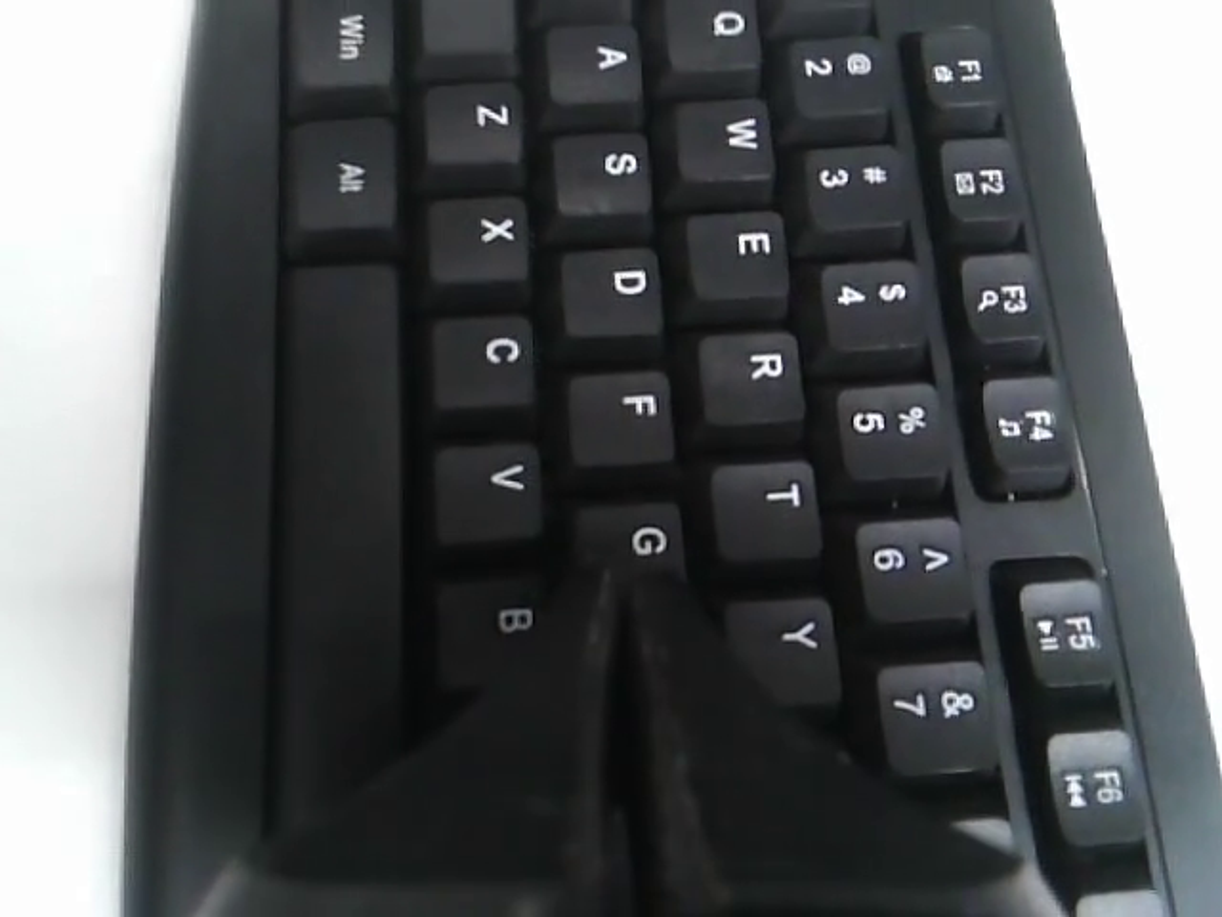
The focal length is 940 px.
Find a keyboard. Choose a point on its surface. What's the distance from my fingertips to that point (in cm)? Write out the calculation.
Where the fingertips would meet: pixel (622, 684), depth ≈ 12.0 cm
Keyboard: pixel (718, 295), depth ≈ 13.6 cm
Ahead = object depth - fingertip depth = 13.6 - 12.0 = 1.6 cm
Right of the fingertips ≈ 1.4 cm
Down from the fingertips ≈ -5.2 cm
Distance = sqrt(ahead^2 + right^2 + down^2) = sqrt(1.6^2 + 1.4^2 + (-5.2)^2) = 5.6 cm
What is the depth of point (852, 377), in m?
0.137
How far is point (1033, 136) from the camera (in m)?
0.147
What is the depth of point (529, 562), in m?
0.128
